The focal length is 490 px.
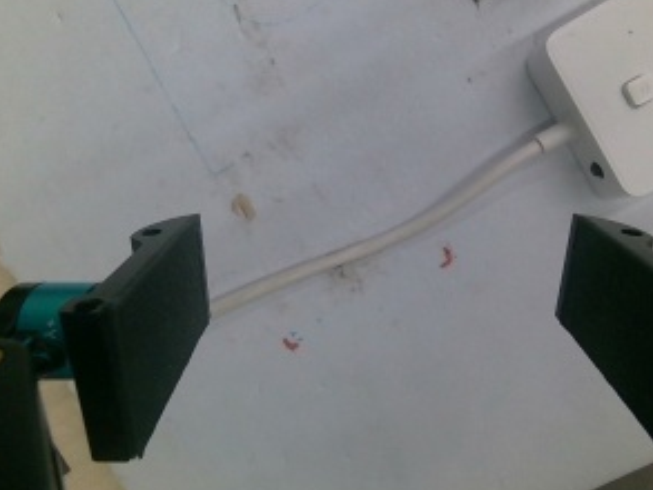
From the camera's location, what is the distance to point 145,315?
0.080m

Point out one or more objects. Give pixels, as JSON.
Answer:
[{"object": "cable", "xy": [393, 237]}]

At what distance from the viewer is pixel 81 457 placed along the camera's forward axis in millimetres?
285

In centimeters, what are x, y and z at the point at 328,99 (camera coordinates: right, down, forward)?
(0.1, -7.8, 25.7)

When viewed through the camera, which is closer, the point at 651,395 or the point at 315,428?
the point at 651,395

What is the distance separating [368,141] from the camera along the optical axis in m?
0.256

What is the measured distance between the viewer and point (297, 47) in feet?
0.847

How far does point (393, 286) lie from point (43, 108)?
223 mm

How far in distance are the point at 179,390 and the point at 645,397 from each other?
246 mm

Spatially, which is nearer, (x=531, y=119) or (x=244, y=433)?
(x=531, y=119)

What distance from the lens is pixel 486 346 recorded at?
0.253m

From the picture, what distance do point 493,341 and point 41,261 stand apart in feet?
0.847

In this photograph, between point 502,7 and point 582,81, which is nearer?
point 582,81

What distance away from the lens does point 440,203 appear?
0.825 feet

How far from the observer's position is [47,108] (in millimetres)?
279

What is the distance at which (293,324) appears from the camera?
266 millimetres

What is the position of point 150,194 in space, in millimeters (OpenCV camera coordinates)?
(-98, -28, 273)

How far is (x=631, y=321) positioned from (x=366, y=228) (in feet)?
0.592
